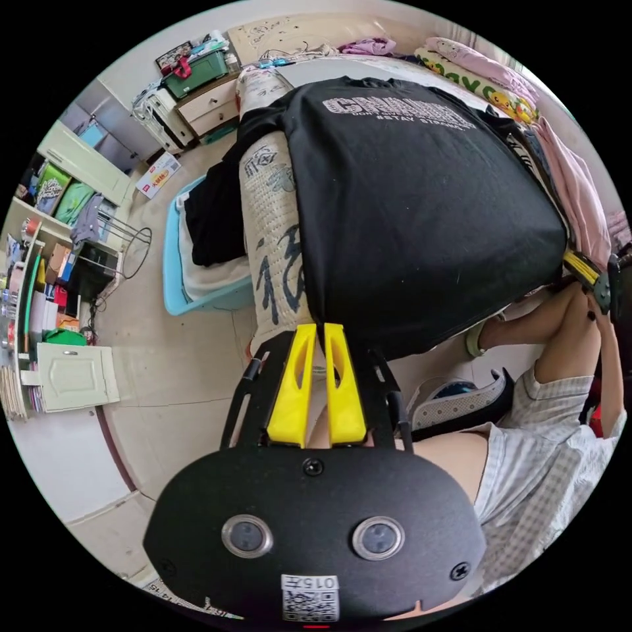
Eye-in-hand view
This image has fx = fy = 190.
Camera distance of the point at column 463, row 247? 164 mm.
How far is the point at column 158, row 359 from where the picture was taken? 789 mm.
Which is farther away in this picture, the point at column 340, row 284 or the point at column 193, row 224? The point at column 193, row 224.
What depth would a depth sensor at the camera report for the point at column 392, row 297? 173 mm.
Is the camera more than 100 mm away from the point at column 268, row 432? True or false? False.
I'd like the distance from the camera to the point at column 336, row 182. 193 mm.
